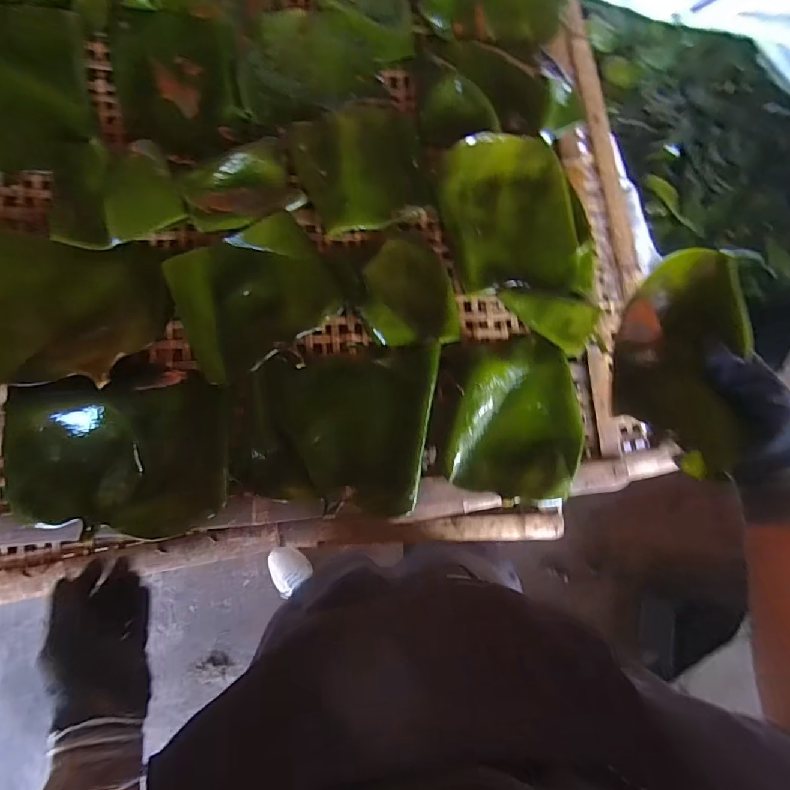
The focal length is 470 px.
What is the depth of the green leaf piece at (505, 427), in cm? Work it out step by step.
Edge pixels: (528, 334), (528, 501)
Physical size ≈ 20.7 cm
Size in the image = 501 − 334 = 167 px
Distance = focal length × physical size ÷ size in the image = 470 × 20.7 ÷ 167 = 58.3 cm
